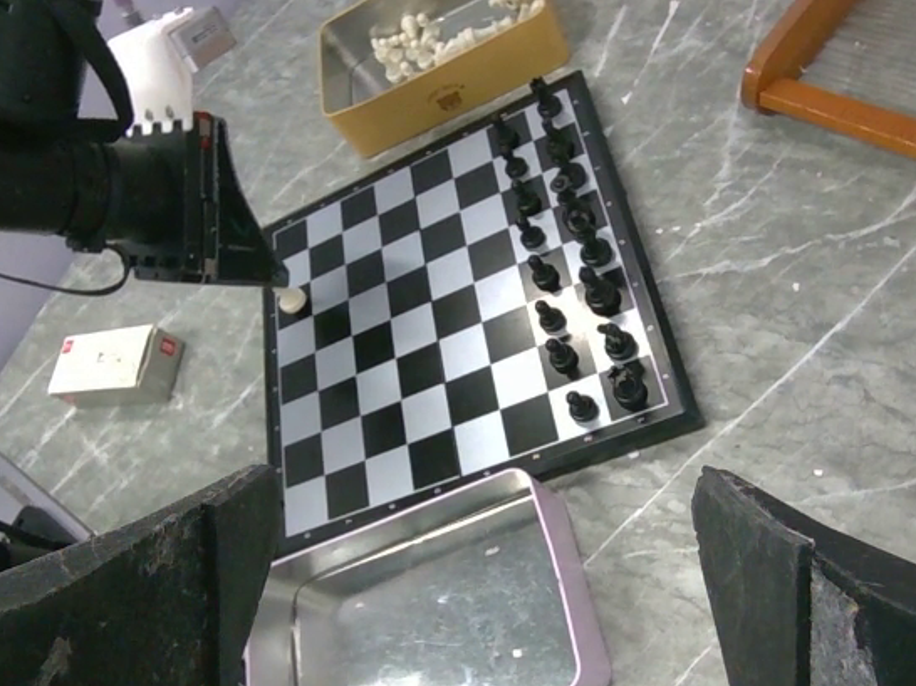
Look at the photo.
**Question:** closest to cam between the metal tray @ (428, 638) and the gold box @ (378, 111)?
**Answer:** The nearer one is the metal tray.

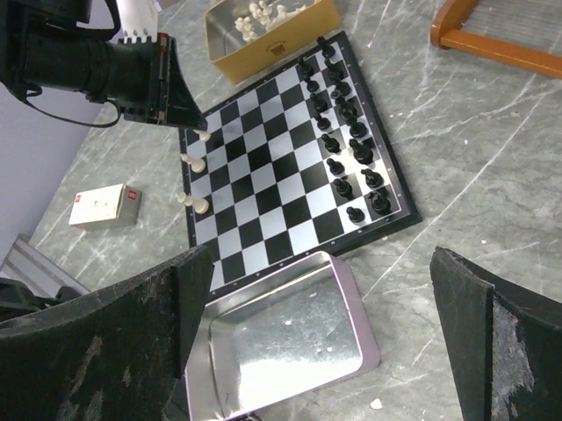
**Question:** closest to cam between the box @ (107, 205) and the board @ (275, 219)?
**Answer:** The nearer one is the board.

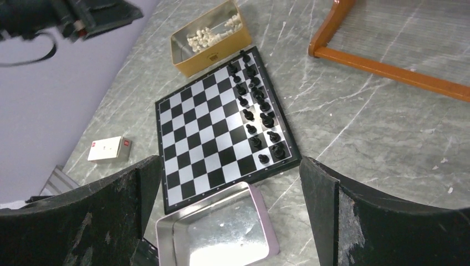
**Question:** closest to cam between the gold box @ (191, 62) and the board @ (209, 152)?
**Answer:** The nearer one is the board.

